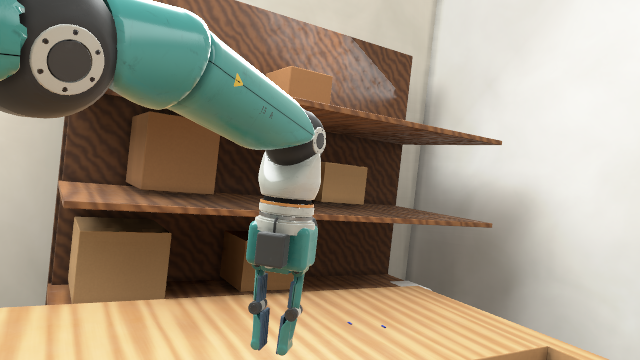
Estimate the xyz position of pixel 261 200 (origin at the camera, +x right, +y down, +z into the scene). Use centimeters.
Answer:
(-6.6, 2.3, 50.5)

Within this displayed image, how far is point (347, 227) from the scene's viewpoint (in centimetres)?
204.6

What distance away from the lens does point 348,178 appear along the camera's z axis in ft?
5.613

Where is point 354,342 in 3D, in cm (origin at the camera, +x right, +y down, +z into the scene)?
(7.1, 33.4, 91.5)

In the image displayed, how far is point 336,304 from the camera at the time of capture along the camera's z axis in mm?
1169

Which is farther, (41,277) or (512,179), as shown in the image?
(512,179)

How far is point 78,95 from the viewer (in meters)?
0.262

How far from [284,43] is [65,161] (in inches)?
36.28

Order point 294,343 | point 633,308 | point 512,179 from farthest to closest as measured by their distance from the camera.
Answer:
point 512,179
point 633,308
point 294,343

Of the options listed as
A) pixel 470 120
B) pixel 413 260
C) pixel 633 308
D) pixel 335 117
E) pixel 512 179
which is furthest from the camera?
pixel 413 260

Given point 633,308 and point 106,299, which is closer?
point 106,299

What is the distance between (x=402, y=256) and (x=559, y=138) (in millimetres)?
1020

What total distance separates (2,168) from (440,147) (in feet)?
6.238

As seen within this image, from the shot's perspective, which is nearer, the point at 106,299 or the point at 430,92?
the point at 106,299

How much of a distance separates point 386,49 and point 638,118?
1043mm

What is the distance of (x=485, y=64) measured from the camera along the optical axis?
2.139 m

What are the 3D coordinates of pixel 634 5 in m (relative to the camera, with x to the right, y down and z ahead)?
(1.135, -0.630, 1.605)

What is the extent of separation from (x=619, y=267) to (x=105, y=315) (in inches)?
64.53

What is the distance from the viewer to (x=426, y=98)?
2.456 m

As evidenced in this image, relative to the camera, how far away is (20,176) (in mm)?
1513

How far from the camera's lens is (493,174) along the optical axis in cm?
204.7

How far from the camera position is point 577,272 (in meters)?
1.693

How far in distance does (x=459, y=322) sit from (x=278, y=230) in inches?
32.33
